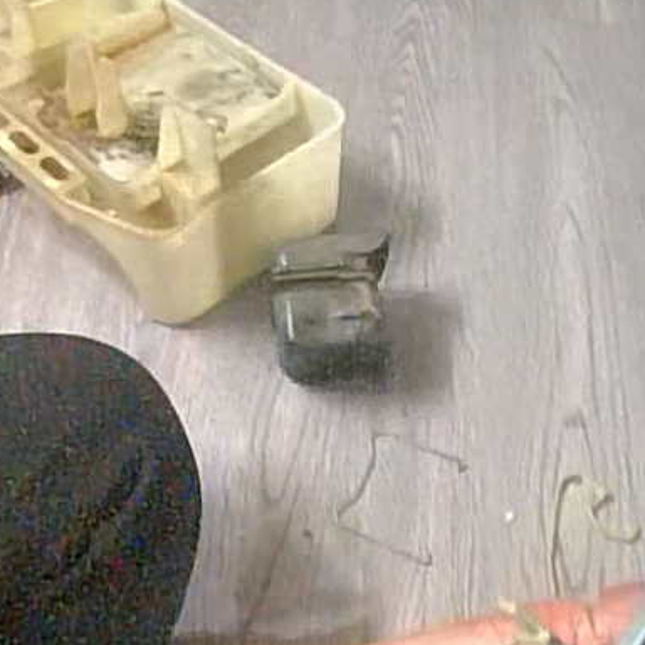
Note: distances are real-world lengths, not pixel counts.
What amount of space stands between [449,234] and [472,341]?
8.4 cm

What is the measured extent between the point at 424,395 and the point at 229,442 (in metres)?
0.117

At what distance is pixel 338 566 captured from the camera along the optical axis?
1.564 ft

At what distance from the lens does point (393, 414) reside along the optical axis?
539 millimetres

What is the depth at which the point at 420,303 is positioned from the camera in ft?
1.916

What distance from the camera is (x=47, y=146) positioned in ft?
1.826

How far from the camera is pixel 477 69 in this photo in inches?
29.55

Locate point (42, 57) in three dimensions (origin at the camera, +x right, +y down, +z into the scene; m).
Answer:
(-0.187, -0.177, 0.628)

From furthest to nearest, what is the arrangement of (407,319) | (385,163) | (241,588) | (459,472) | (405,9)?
(405,9)
(385,163)
(407,319)
(459,472)
(241,588)

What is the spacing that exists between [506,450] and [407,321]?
100 mm

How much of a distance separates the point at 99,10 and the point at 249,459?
0.347m

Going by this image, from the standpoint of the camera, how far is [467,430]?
53.4cm

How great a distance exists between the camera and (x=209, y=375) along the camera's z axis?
0.548 metres

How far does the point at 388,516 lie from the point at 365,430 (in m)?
0.054

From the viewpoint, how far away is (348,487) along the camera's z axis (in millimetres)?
508

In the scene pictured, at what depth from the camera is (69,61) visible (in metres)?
0.623

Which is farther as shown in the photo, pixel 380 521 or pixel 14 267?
pixel 14 267

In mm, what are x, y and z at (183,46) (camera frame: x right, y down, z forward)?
(-93, -185, 630)

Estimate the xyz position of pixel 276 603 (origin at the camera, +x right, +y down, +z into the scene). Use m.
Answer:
(-0.022, 0.137, 0.460)

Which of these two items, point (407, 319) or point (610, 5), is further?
point (610, 5)

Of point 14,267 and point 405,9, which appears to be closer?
point 14,267

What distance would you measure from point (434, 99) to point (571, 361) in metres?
0.252

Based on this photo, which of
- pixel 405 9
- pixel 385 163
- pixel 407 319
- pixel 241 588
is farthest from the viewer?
pixel 405 9
